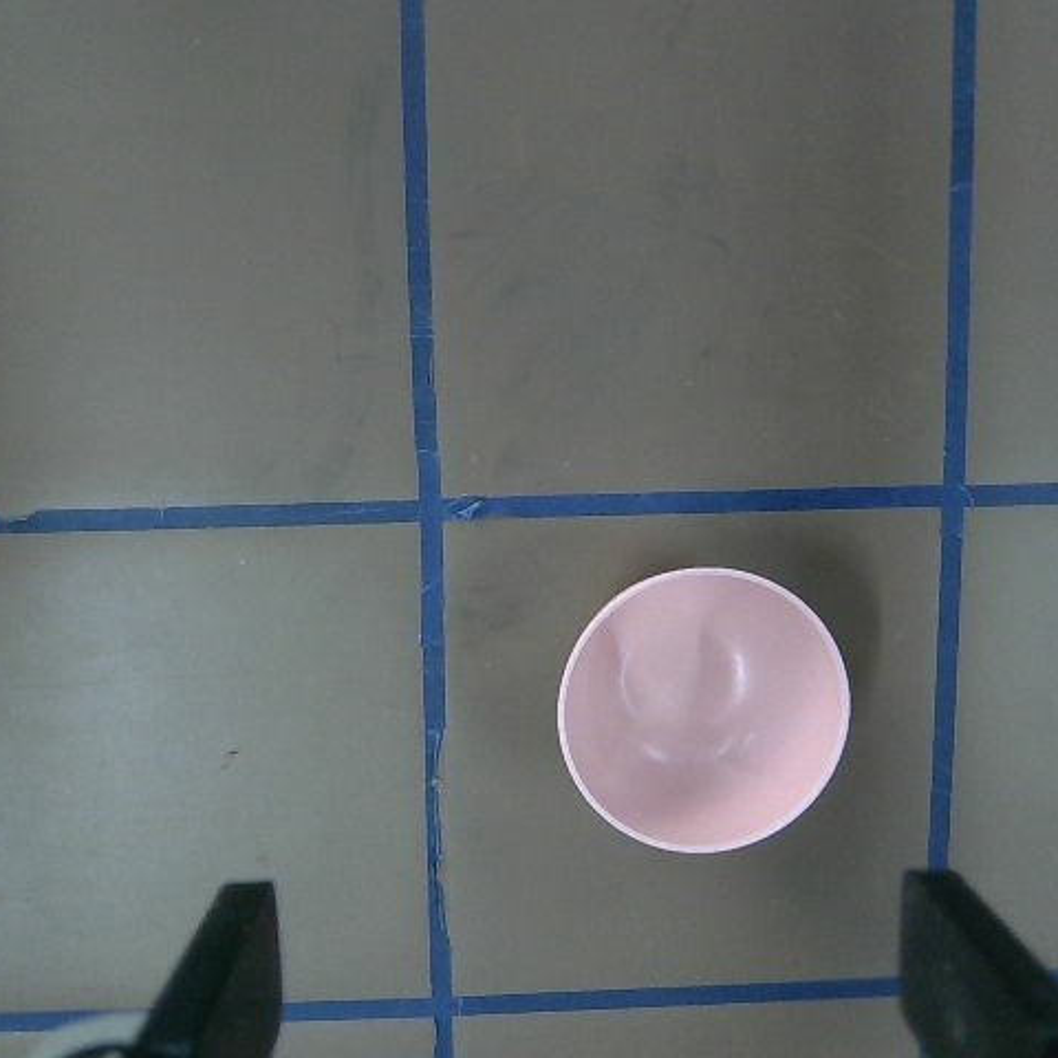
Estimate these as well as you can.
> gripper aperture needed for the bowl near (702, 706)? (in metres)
0.118 metres
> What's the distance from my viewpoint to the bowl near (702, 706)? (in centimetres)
46.8 centimetres
